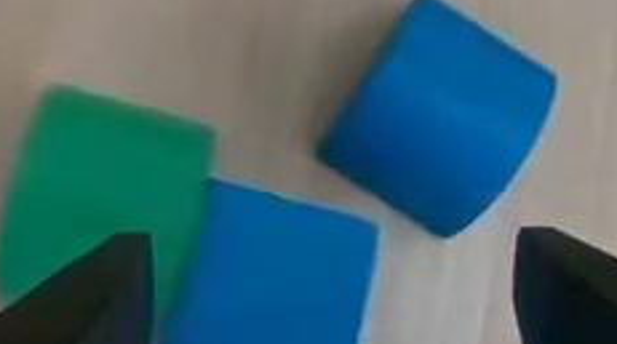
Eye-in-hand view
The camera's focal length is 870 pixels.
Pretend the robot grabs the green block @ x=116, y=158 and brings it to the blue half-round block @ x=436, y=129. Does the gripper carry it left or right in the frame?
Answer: right
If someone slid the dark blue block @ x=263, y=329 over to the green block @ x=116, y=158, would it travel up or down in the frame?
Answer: up
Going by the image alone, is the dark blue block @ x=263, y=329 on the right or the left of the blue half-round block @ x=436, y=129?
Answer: left
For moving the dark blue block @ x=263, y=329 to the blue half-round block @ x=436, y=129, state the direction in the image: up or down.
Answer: up
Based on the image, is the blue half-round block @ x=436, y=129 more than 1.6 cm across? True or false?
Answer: true
